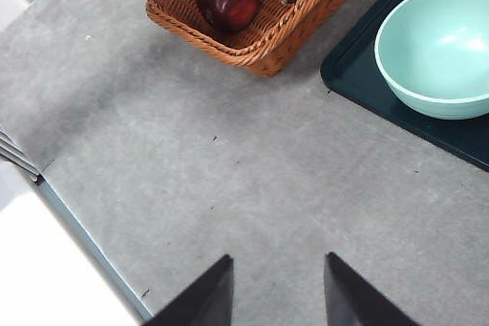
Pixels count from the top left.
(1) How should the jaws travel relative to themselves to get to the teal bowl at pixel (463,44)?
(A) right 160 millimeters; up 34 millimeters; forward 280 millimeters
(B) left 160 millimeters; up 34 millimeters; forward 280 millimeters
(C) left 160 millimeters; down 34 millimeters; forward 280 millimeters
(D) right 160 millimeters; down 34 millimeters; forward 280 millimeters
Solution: (A)
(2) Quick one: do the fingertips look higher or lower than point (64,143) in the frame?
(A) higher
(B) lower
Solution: (B)
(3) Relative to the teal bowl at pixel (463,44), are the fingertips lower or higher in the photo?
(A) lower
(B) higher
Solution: (A)
